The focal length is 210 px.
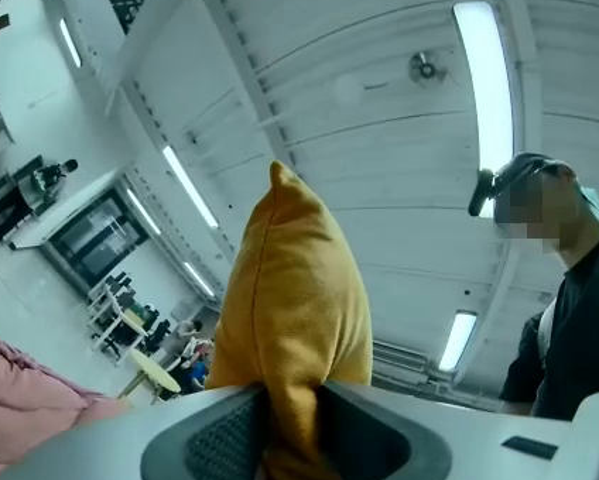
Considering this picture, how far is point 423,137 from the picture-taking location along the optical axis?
4.771ft

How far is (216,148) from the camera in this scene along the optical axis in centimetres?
235.6

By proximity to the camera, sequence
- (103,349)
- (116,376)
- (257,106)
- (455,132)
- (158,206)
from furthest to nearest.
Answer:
(158,206)
(103,349)
(116,376)
(257,106)
(455,132)

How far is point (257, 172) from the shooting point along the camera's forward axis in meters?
2.53

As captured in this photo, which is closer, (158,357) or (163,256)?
(158,357)

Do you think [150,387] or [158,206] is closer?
[150,387]

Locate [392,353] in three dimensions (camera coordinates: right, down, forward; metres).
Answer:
(1.570, 1.852, 3.078)

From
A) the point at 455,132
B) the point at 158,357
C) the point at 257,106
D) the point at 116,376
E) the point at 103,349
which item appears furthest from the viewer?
the point at 158,357

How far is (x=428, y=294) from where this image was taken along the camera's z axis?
225.6 cm

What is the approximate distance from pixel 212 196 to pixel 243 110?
1620 mm

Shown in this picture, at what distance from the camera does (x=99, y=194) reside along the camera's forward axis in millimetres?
3865

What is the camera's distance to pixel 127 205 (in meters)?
4.37

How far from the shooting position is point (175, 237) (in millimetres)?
4660

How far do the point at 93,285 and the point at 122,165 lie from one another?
9.340ft

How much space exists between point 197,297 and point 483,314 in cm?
554.0

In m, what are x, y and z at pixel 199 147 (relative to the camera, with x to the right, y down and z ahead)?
(-1.354, -1.317, 2.743)

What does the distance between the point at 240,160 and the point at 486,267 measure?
9.552 ft

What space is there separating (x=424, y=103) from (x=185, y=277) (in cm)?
550.6

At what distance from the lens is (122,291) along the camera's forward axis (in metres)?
3.48

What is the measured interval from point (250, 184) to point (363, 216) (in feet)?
4.81

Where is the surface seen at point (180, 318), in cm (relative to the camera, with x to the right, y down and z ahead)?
(-291.2, 183.9, 451.3)

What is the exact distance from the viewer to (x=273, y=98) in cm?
185.9

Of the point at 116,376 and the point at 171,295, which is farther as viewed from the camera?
the point at 171,295
